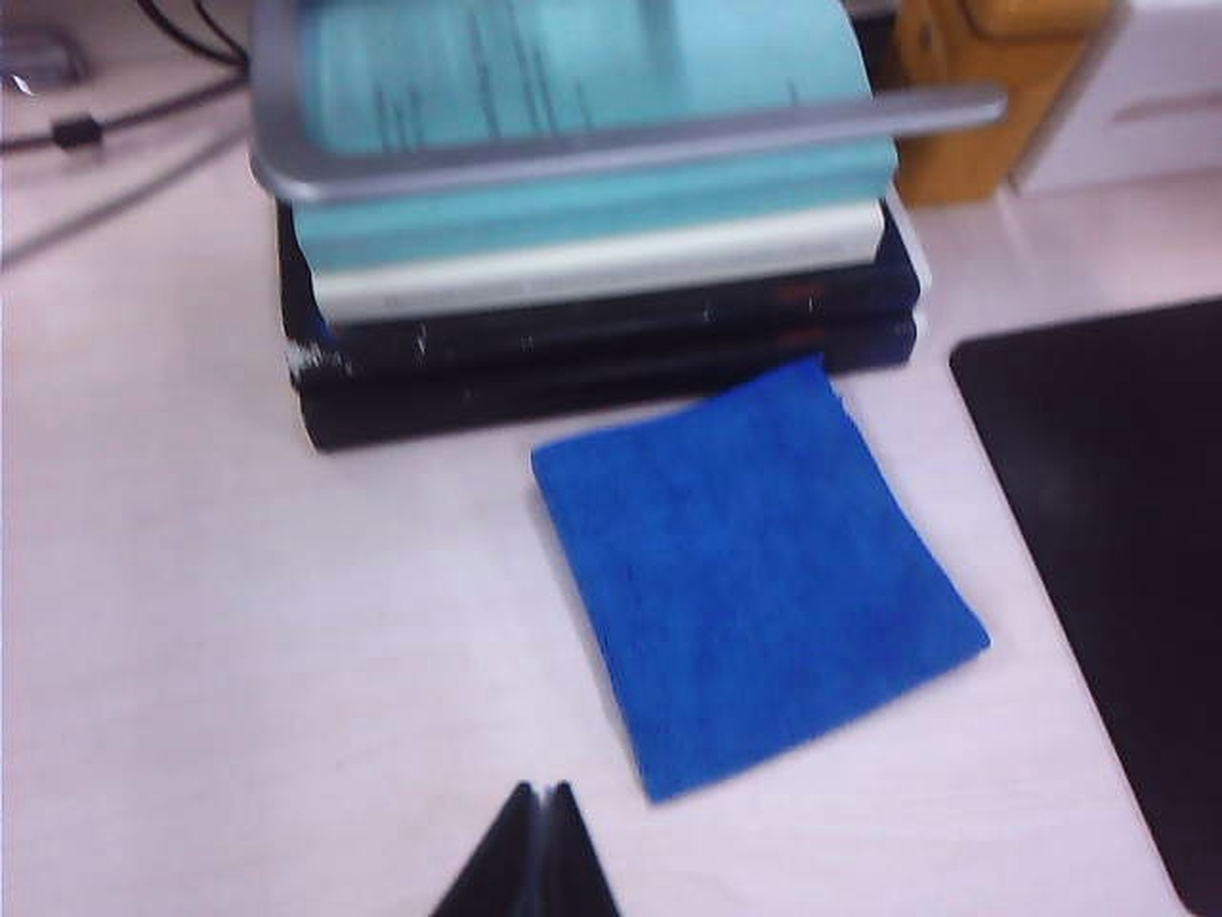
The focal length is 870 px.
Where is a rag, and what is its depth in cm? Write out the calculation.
Pixel: (757, 579)
Opposite edges: (707, 402), (824, 735)
Apparent span = √((824 - 707)² + (735 - 402)²) = 353 px
Physical span ≈ 15.8 cm
Depth = focal length · physical span / apparent span = 870 · 15.8 / 353 = 38.9 cm
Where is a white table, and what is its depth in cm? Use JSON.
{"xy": [287, 648], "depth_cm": 37.0}
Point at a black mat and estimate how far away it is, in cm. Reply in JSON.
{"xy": [1119, 537], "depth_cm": 40.5}
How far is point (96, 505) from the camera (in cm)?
39.4
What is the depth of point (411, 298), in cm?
37.7
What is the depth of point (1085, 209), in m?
0.494
